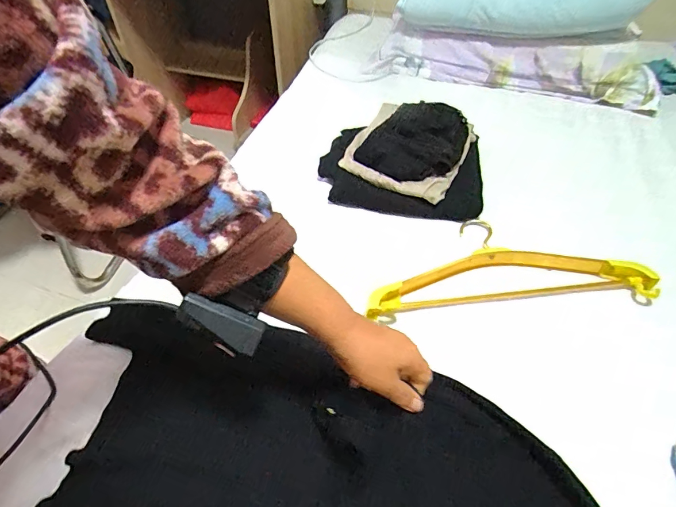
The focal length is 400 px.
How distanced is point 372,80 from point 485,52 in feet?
1.034

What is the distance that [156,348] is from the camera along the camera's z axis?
1.607 feet

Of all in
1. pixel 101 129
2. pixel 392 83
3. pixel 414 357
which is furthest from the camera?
pixel 392 83

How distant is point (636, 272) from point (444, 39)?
0.767 m

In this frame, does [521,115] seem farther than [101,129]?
Yes

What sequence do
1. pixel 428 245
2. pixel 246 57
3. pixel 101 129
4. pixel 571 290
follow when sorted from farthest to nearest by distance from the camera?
pixel 246 57, pixel 428 245, pixel 571 290, pixel 101 129

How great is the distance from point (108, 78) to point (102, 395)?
1.280 feet

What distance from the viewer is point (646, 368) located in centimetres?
62.7

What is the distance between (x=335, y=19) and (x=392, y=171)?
1177 millimetres

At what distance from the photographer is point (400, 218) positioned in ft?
2.338

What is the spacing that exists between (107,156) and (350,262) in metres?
0.570

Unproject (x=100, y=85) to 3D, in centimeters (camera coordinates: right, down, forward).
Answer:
(-13.3, -9.4, 22.2)

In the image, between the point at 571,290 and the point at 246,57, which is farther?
the point at 246,57

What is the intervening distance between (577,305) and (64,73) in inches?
26.23

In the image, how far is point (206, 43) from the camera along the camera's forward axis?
1626mm

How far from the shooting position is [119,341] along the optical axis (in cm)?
50.8

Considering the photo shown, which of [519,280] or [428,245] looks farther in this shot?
[428,245]

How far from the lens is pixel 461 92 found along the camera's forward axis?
3.435 feet

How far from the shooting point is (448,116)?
2.480ft

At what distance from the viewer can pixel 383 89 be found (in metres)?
1.168

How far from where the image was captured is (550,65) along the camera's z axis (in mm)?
1051

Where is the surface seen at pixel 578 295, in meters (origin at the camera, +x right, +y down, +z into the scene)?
(0.362, 0.064, 0.595)

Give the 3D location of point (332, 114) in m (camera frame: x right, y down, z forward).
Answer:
(-0.019, -0.493, 1.403)
